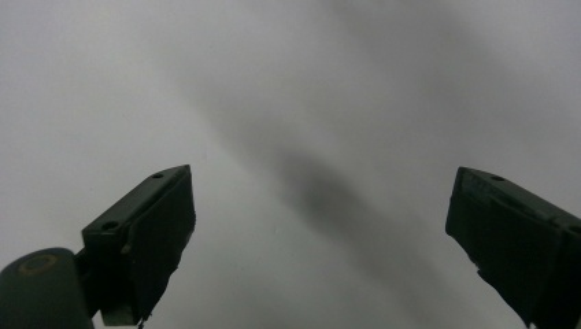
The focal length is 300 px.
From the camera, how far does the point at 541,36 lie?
0.122m

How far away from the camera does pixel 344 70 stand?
0.426 ft

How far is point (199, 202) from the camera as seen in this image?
0.146m

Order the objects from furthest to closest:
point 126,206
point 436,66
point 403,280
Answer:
point 403,280 > point 436,66 > point 126,206

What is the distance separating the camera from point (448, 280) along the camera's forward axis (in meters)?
0.148

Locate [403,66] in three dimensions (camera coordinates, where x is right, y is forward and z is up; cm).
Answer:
(4.9, 12.8, 4.2)

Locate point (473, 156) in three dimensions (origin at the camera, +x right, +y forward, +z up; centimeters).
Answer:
(8.3, 13.4, 0.3)

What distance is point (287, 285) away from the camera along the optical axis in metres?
0.153

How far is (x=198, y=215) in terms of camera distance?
148 mm

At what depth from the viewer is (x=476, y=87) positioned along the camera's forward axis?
0.128 meters

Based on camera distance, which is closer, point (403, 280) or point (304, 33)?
point (304, 33)

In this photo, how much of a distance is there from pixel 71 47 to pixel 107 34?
0.059 ft

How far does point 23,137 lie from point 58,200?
0.113 feet

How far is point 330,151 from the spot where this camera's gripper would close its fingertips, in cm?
3.0

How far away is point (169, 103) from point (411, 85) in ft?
0.358

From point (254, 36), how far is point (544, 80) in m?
0.125

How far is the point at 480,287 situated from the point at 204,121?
0.515ft

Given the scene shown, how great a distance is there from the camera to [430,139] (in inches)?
5.26

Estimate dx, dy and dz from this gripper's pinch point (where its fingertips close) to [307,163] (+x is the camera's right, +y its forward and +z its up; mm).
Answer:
(-1, 27, 7)

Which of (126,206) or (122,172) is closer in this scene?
(126,206)

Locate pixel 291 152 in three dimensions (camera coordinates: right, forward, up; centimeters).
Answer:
(0.1, 13.9, 0.5)

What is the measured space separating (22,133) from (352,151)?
159mm

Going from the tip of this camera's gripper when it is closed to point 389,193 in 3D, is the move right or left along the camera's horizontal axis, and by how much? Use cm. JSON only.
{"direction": "right", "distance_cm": 3.8}

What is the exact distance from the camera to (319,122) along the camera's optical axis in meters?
0.135

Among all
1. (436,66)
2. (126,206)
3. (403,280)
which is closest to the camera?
(126,206)

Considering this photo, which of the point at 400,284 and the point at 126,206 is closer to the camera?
the point at 126,206

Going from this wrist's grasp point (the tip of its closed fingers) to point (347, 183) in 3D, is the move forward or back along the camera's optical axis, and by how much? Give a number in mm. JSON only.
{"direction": "forward", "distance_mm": 28}
